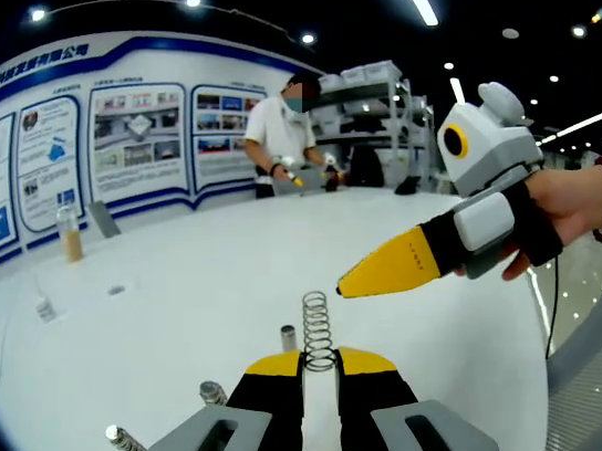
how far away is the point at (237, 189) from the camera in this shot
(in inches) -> Around 99 in.
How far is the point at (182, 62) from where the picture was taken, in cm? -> Roughly 168 cm.
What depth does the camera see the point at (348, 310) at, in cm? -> About 28 cm from the camera.
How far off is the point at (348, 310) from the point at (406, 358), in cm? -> 11 cm or so.
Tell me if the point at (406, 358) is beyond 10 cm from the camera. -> Yes
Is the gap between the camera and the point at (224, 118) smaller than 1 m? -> No
